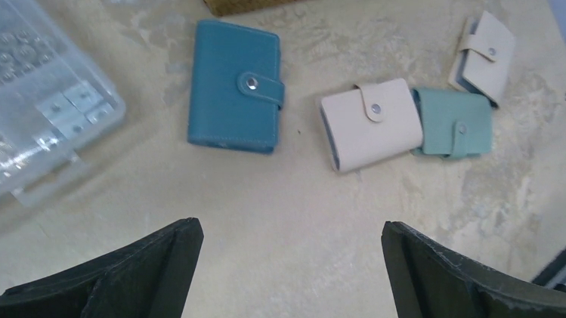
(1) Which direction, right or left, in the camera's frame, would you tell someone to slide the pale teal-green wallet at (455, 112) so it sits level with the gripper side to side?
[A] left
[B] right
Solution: [A] left
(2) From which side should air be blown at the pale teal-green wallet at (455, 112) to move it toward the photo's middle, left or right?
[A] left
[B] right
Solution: [B] right
